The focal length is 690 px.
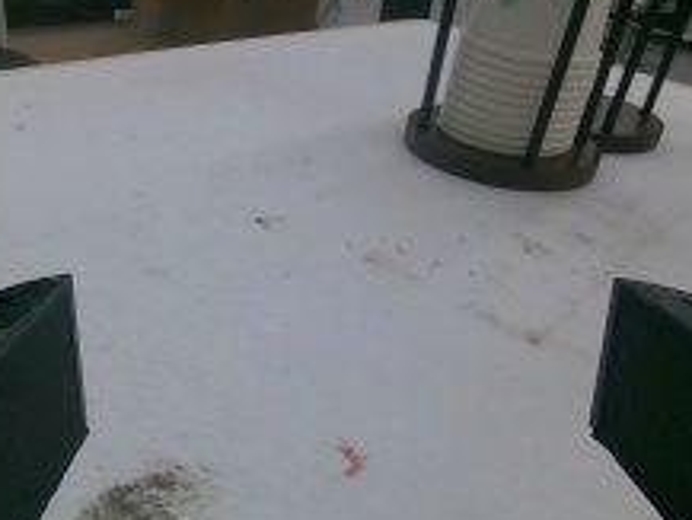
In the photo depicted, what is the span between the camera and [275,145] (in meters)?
0.37

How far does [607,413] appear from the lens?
0.11 metres

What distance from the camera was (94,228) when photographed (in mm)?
263

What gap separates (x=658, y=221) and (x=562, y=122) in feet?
0.23

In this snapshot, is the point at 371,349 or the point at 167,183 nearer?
the point at 371,349

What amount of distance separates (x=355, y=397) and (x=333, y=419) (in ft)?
0.04

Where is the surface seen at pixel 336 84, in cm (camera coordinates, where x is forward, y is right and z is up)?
(49.8, -0.8, 12.3)

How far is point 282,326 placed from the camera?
0.734 feet

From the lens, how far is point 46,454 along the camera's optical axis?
8.6 cm

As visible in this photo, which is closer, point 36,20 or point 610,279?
point 610,279

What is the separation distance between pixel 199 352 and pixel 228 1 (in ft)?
8.05

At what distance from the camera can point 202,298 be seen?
0.23m

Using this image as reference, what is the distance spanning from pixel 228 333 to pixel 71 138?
0.604 ft

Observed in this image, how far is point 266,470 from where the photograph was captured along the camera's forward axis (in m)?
0.17

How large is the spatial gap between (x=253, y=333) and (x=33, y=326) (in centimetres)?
13.6

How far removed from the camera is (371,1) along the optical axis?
2.30 m

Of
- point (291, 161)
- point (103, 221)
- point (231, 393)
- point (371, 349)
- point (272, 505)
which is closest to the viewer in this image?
point (272, 505)

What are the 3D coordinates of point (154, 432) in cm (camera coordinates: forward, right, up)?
(17.1, -4.9, -4.4)

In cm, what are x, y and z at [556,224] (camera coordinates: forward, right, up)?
(33.2, 9.6, 1.6)

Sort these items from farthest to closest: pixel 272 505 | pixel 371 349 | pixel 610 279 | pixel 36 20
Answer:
1. pixel 36 20
2. pixel 610 279
3. pixel 371 349
4. pixel 272 505

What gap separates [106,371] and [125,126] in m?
0.21

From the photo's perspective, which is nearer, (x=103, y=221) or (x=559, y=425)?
(x=559, y=425)

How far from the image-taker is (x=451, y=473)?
0.579 feet
